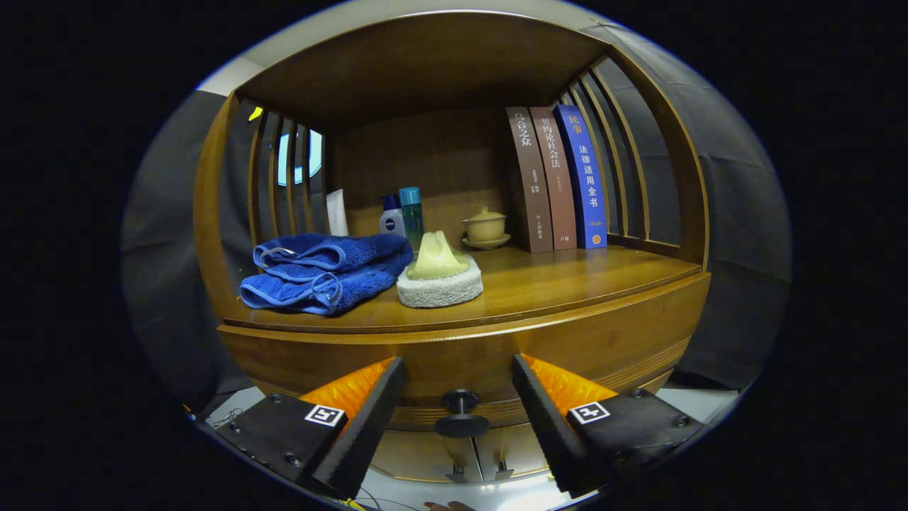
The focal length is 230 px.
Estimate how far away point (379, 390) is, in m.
0.094
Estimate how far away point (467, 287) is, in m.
0.178
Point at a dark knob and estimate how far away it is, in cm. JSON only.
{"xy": [462, 424], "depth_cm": 10.4}
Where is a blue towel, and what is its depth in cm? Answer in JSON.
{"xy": [329, 272], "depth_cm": 19.8}
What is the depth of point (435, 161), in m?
0.444
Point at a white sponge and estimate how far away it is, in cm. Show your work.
Pixel: (452, 289)
Endpoints: (399, 296), (480, 273)
Apparent span = √((480 − 399)² + (296 − 273)²) = 84 px
Actual span ≈ 6.8 cm
Distance = focal length × actual span ÷ apparent span = 230 × 6.8 ÷ 84 = 18.6 cm
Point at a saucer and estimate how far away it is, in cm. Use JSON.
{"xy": [484, 245], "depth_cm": 38.3}
